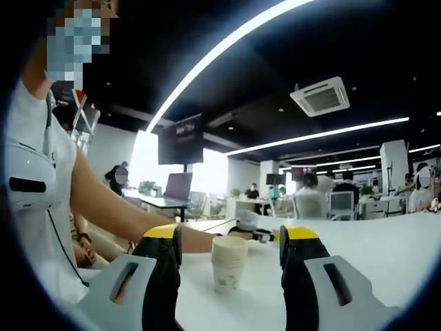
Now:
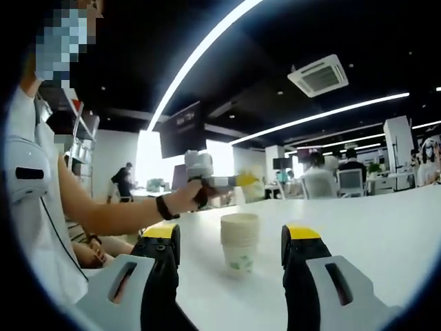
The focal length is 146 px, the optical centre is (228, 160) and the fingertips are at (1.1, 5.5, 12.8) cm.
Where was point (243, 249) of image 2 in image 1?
[230, 270]
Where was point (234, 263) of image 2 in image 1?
[222, 280]
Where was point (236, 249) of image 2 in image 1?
[224, 270]
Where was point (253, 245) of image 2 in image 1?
[240, 267]
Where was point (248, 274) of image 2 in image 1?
[234, 290]
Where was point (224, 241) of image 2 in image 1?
[214, 261]
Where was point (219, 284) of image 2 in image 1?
[207, 298]
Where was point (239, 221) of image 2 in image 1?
[229, 246]
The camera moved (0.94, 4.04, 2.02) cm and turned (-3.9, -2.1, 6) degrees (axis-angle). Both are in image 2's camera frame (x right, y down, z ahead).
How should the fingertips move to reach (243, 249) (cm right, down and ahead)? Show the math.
Match in image 1: (230, 270)
Lens distortion: too large to triangulate
Estimated depth ≈ 21.7 cm
Right of the camera ≈ 2.6 cm
Down from the camera ≈ 15.2 cm
From the fingertips = (right, down, depth) − fingertips = (2.6, 15.2, 21.7) − (1.1, 5.5, 12.8) = (1.5, 9.7, 8.9) cm
Between the fingers? no
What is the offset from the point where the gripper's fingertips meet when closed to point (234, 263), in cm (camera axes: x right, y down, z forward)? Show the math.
Match in image 1: (222, 280)
Lens distortion: too large to triangulate
Estimated depth ≈ 21.9 cm
Right of the camera ≈ 1.2 cm
Down from the camera ≈ 18.9 cm
From the fingertips = (right, down, depth) − fingertips = (1.2, 18.9, 21.9) − (1.1, 5.5, 12.8) = (0.1, 13.4, 9.1) cm
Between the fingers? no
